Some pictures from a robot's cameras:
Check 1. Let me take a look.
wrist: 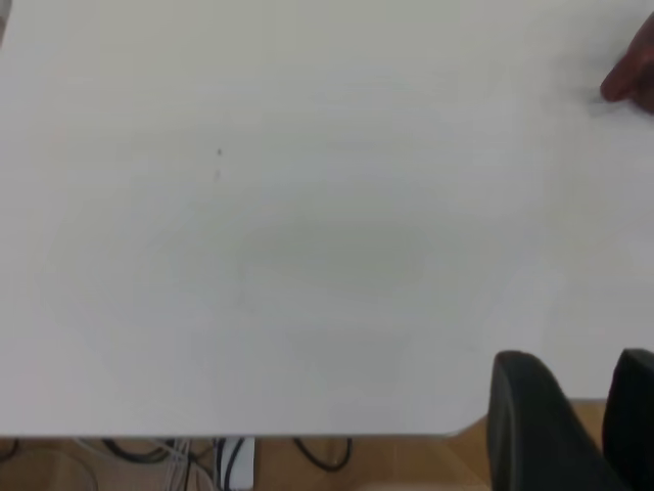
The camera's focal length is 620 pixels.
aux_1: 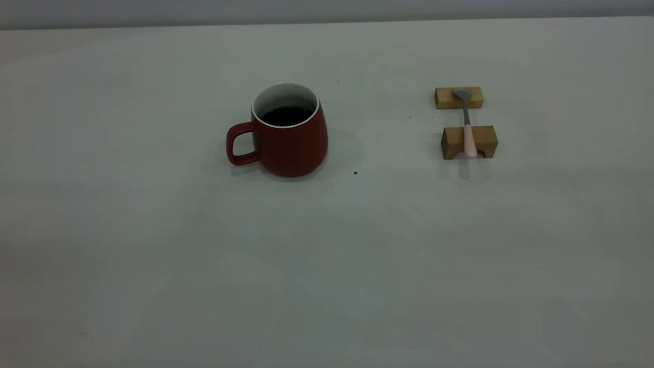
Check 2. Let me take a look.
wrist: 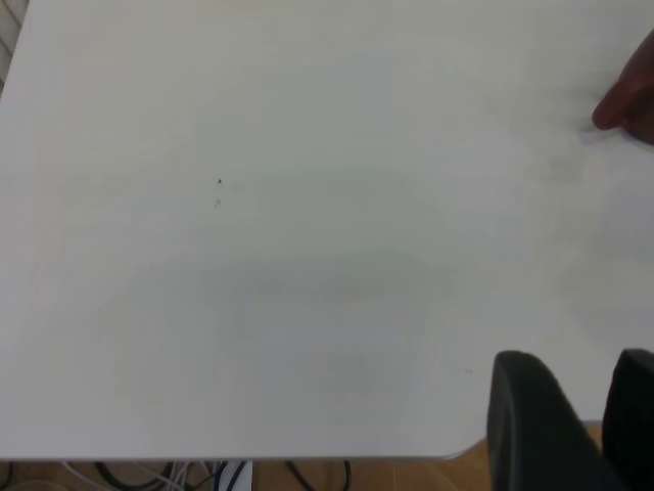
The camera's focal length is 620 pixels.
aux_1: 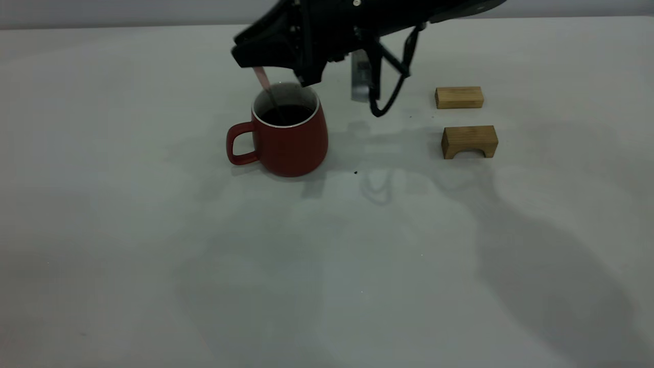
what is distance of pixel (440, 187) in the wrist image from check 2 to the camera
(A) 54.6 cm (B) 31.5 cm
(A)

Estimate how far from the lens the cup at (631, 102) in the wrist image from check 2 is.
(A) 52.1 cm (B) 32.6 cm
(A)

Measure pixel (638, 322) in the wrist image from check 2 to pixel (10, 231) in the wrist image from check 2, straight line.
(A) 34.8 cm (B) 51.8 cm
(B)

